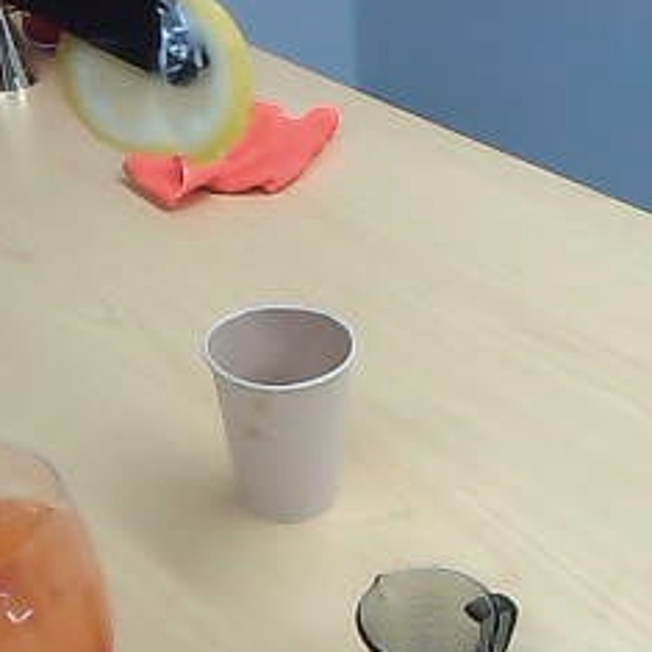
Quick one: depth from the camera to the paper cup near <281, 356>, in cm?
66.3
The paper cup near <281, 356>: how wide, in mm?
58
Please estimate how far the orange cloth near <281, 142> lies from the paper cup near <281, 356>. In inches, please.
15.1
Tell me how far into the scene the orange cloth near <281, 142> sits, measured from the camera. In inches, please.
39.2
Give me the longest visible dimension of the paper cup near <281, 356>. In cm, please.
11.1
